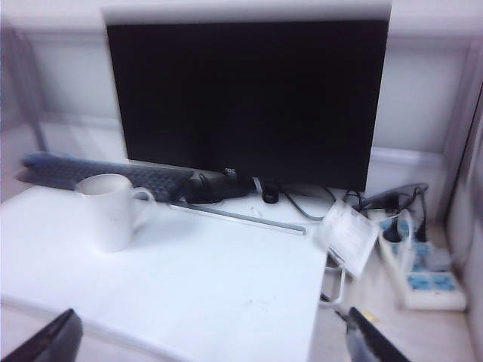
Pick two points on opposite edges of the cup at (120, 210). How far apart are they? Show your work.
Real size ≈ 12.7 cm
Edge pixels: (107, 173), (131, 238)
Size in the image = √((131 − 107)² + (238 − 173)²) = 69 px
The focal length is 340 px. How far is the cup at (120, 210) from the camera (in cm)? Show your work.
Depth = focal length × real size ÷ size in the image = 340 × 12.7 ÷ 69 = 62.6 cm
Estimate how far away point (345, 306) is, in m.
0.584
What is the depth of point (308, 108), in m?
0.603
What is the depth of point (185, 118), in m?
0.708
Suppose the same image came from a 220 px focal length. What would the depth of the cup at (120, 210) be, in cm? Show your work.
Depth = focal length × real size ÷ size in the image = 220 × 12.7 ÷ 69 = 40.5 cm
